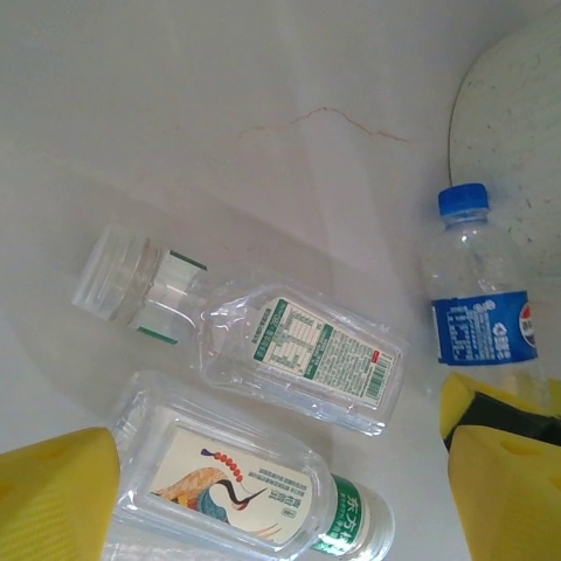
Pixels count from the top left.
If the blue-capped Pepsi bottle near (473,268) were slid sideways to the nearer side edge of the photo, which edge would it reach, left or right? -> Right
In the camera image, if the gripper moves a little to the right, is it moving toward or away from the blue-capped Pepsi bottle near (473,268)? -> Toward
